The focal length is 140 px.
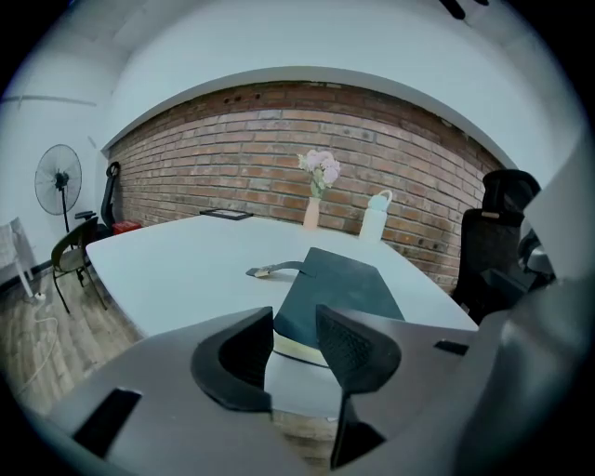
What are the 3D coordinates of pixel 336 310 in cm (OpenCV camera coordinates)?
(2.6, 4.7, 8.3)

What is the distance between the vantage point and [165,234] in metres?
0.292

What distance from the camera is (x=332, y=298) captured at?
0.465 ft

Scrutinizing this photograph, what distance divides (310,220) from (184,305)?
48.8cm

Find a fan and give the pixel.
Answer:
(58,177)

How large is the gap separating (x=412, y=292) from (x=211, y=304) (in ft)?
1.067

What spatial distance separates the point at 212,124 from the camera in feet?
1.919

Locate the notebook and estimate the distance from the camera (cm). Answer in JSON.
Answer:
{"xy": [339, 292], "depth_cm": 15.1}

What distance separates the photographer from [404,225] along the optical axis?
1.840 feet

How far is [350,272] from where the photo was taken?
0.198 meters

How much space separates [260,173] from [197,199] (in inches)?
16.89

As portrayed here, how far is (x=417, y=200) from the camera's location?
0.520 m

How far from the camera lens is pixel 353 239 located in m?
0.528

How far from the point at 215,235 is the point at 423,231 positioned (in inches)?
34.16

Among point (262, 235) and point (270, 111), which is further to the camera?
point (270, 111)

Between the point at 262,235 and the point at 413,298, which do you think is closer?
the point at 413,298

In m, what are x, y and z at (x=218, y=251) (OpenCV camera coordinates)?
(-0.157, 0.027, 0.266)

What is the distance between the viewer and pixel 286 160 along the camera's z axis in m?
0.582

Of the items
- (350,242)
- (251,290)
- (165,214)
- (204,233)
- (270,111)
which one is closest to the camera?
(251,290)
